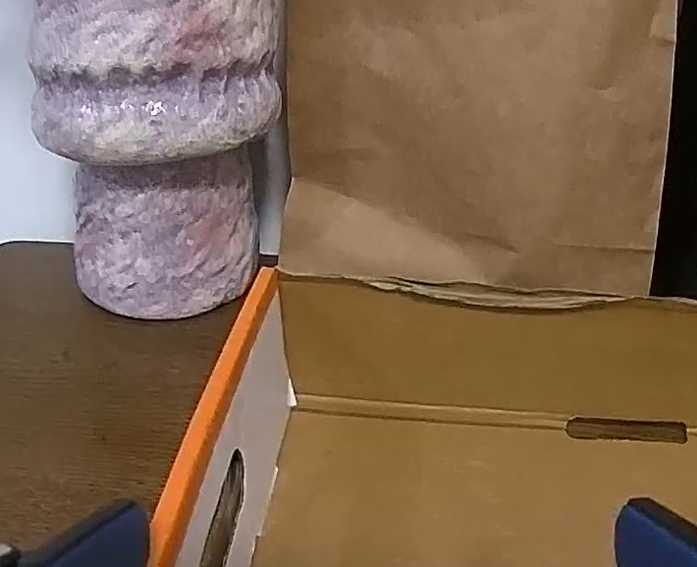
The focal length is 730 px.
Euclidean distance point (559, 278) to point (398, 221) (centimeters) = 9.1
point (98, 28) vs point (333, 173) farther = point (333, 173)
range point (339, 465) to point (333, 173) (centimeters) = 17.2
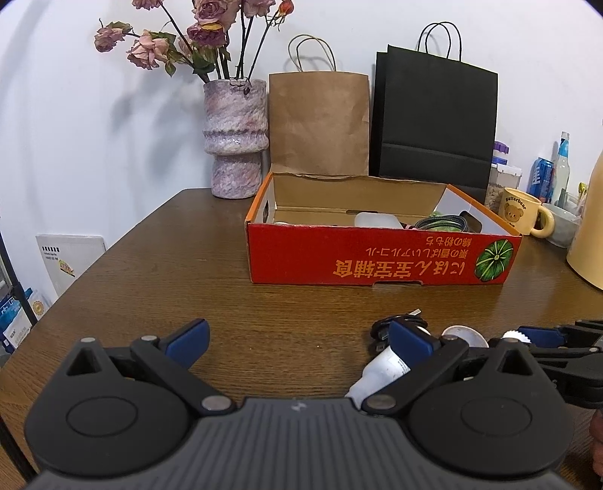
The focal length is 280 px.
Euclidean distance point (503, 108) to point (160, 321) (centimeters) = 82.6
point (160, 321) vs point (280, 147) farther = point (280, 147)
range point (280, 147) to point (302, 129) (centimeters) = 6.0
